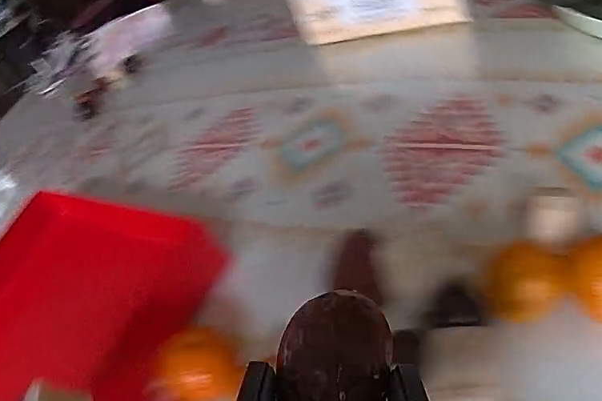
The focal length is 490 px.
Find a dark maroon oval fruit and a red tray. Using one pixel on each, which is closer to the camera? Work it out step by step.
Dark maroon oval fruit: at (335, 345), depth ≈ 11.3 cm
Red tray: at (78, 294), depth ≈ 31.8 cm
Depths: 11.3 < 31.8
Closer to the camera: dark maroon oval fruit
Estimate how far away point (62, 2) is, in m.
2.92
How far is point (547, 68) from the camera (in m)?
0.30
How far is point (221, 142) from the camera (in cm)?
37.6
